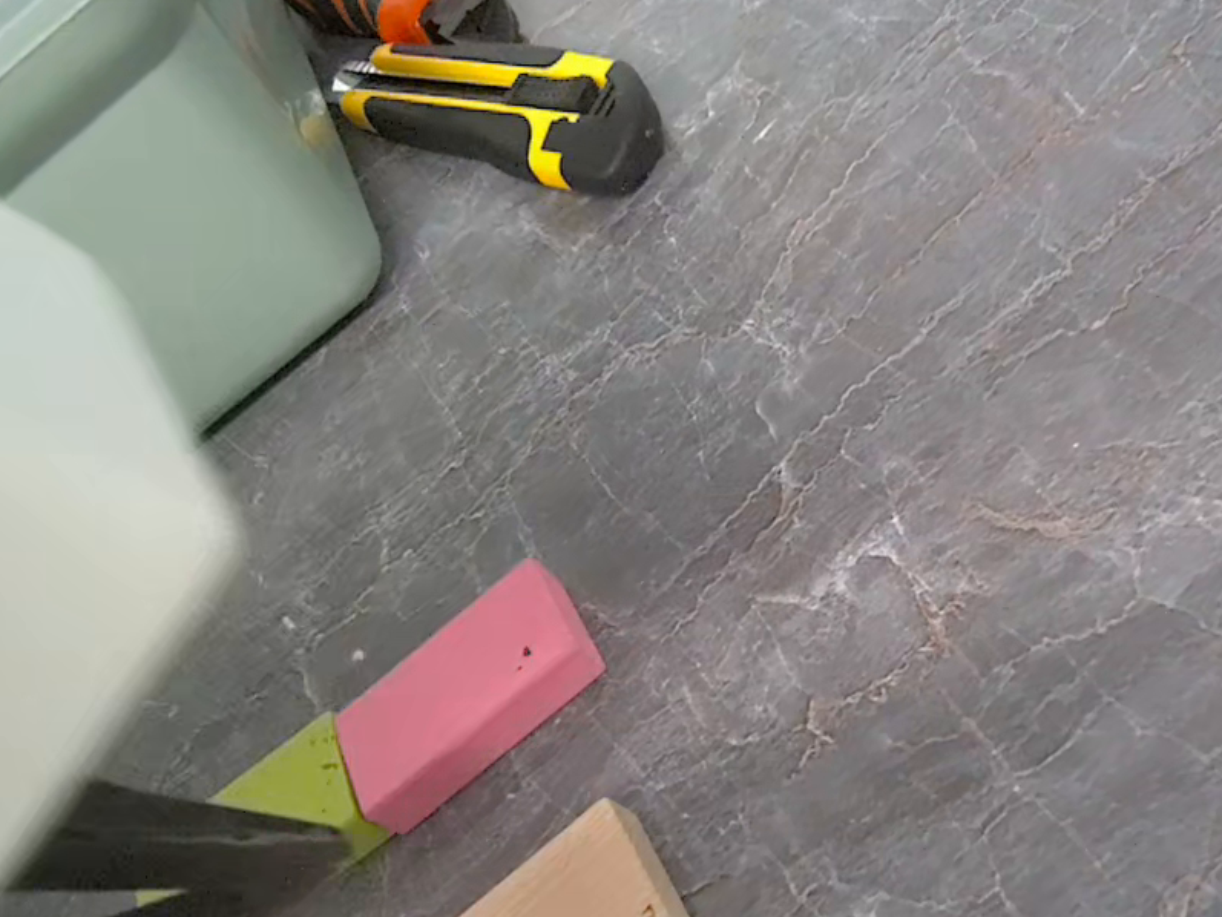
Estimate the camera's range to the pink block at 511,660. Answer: 23.0 centimeters.
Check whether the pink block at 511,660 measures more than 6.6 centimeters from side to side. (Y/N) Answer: N.
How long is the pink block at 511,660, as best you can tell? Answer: 6.3 centimeters.
